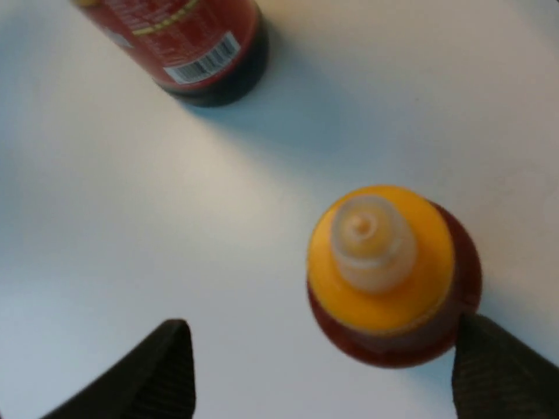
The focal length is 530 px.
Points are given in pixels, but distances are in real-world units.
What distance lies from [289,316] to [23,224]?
17.1cm

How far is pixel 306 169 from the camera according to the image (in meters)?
0.289

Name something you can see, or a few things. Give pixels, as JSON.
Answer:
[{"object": "red-sauce bottle", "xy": [387, 274]}]

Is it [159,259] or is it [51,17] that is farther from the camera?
[51,17]

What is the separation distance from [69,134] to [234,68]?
0.119 m

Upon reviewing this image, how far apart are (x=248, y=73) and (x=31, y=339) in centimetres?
19.4

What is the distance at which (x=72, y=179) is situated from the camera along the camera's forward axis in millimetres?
318

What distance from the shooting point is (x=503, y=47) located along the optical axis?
28.0 cm

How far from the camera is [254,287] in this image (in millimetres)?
281

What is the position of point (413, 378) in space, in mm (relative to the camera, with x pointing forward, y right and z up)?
(256, 65, -83)

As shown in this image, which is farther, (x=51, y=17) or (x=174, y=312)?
(x=51, y=17)

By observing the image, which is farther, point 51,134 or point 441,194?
point 51,134

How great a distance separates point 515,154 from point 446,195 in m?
0.040

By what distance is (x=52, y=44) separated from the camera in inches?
13.43

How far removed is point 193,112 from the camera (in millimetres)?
310

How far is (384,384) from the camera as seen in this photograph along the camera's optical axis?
25.8 cm

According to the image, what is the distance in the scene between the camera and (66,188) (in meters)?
0.318

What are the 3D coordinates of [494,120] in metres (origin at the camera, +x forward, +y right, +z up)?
(0.273, 0.112, 0.046)
